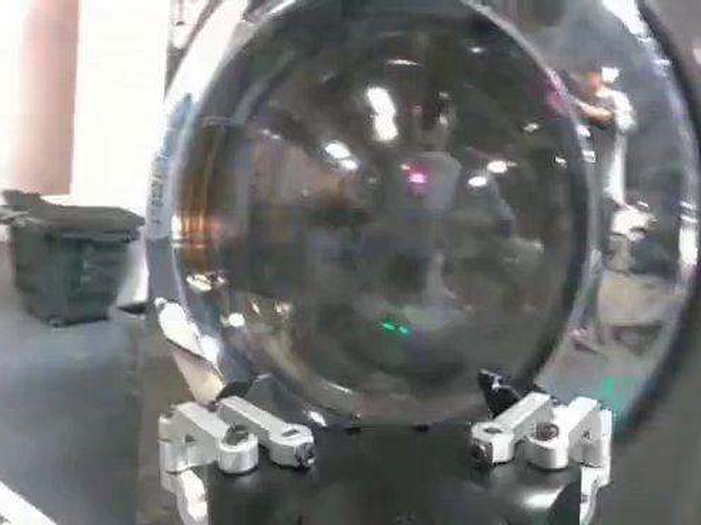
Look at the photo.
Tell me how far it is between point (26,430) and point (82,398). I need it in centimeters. About 18.1 centimeters apart.
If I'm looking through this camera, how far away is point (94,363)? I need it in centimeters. Estimated at 139.5 centimeters.
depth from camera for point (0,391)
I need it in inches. Around 45.1 inches.
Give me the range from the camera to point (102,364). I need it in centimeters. Roughly 140.2 centimeters.
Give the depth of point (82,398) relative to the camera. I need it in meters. Roughly 1.175 meters.
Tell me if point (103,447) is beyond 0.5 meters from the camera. Yes
